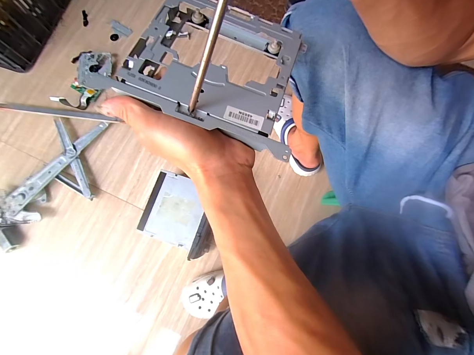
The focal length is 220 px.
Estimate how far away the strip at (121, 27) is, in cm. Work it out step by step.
Endpoints: (110, 22), (130, 34)
Physical size ~ 8.9 cm
Size in the image = sqrt((130 - 110)**2 + (34 - 22)**2) = 23 px
Distance from the camera = focal length * physical size / size in the image = 220 * 8.9 / 23 = 85.1 cm
